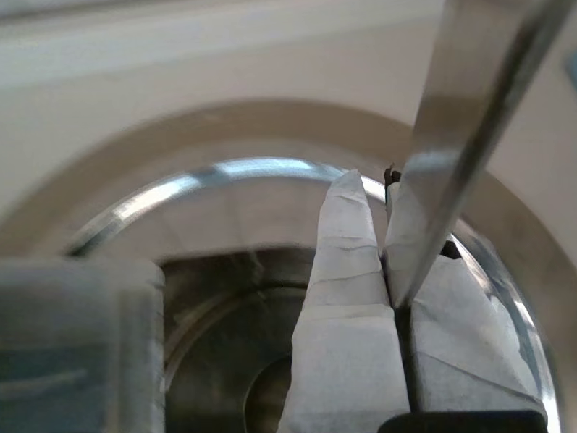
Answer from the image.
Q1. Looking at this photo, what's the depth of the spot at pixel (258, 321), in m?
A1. 0.213 meters

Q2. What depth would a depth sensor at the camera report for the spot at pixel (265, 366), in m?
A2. 0.206 meters

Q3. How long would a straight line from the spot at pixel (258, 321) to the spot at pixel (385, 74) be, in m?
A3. 0.153 meters

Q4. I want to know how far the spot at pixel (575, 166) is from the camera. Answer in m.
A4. 0.247 meters

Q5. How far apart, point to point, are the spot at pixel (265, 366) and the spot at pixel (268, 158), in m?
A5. 0.097 meters

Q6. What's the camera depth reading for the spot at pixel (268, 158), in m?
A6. 0.231 meters

